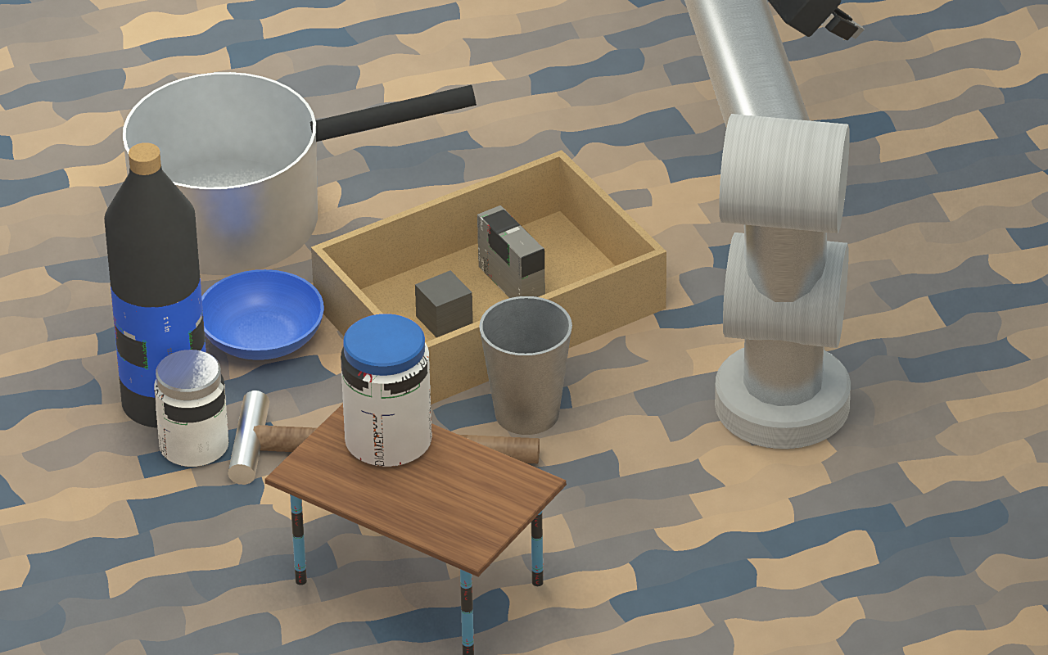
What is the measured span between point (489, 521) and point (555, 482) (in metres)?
0.081

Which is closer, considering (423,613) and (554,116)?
(423,613)

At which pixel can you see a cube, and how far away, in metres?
(444,304), 4.441 metres

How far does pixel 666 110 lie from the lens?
4.758 m

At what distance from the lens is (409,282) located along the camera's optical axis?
453.3 cm

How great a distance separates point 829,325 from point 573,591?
358 mm

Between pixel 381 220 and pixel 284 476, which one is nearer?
pixel 284 476

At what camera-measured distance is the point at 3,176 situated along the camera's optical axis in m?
4.684

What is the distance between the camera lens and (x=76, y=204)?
4.646 m

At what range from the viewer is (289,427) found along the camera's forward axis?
4.327 m

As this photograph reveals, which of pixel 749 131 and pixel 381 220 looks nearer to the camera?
pixel 749 131

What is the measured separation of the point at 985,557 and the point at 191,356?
793 millimetres

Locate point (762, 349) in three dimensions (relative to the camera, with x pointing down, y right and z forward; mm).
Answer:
(21, 233, 4290)

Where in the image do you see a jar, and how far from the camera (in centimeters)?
(386, 390), 405.3 centimeters

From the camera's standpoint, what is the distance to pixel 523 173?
456.1 centimetres

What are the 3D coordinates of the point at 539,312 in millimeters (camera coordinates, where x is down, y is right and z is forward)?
(-15, 16, 4343)

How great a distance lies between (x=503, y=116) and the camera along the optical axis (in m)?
4.754

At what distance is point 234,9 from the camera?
16.119 ft

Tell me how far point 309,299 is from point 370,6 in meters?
0.546
